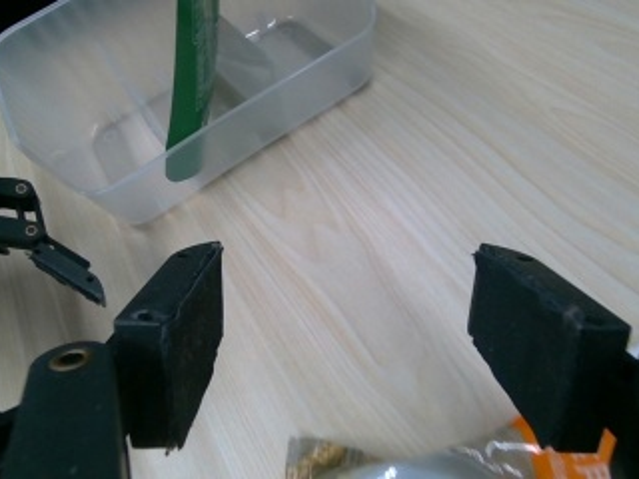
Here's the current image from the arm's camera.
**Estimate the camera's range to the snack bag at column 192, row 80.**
Close to 23.1 cm.

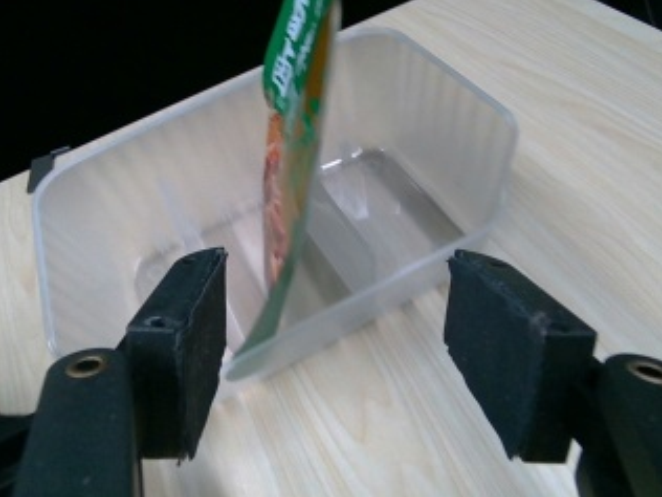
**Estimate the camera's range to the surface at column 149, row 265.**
Close to 31.3 cm.

